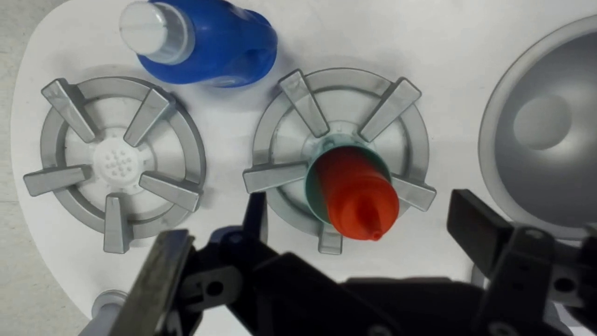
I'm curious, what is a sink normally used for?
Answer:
A sink is normally used for washing things such as dishes or hands.
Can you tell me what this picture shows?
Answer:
Seen from above, a white toy kitchen top has two grey burners, a grey basin, a blue bottle, and a red bottle in a green cup, with dark gripper parts at the bottom edge.
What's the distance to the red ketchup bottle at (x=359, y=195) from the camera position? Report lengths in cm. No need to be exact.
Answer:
Approximately 15 cm.
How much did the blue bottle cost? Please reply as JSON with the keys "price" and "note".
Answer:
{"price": null, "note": "The photo can't show what the bottle cost."}
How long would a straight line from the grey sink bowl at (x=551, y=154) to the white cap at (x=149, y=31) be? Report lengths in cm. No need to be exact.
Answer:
Approximately 30 cm.
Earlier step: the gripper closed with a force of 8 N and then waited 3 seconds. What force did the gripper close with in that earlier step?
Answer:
The gripper closed with a force of 8 N.
